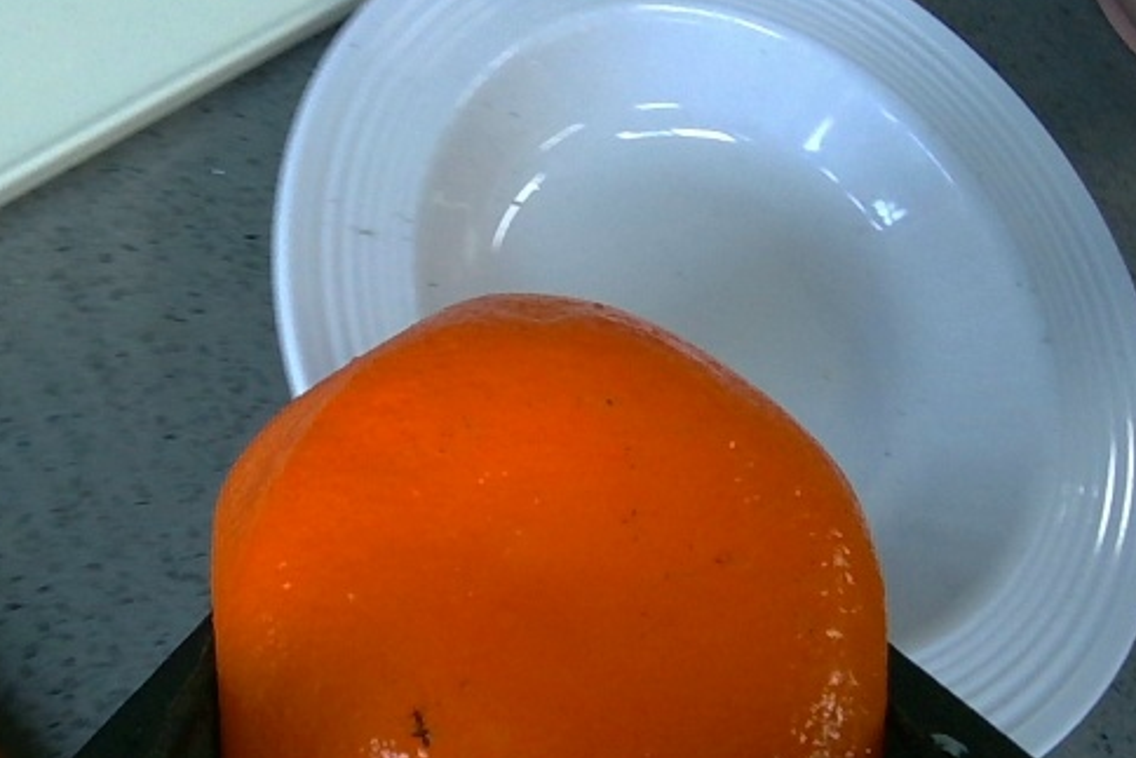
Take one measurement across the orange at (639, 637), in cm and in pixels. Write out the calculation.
Physical size: about 5.7 cm
Opposite edges: (219, 637), (883, 637)
Size in pixels = 883 - 219 = 664 px
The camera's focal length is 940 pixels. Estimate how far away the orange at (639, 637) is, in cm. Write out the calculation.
Depth = focal length * physical size / size in pixels = 940 * 5.7 / 664 = 8.1 cm
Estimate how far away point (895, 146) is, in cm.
24.4
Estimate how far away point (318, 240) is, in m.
0.183
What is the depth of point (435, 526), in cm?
7.7
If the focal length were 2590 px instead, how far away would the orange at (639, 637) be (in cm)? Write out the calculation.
Depth = focal length * physical size / size in pixels = 2590 * 5.7 / 664 = 22.2 cm
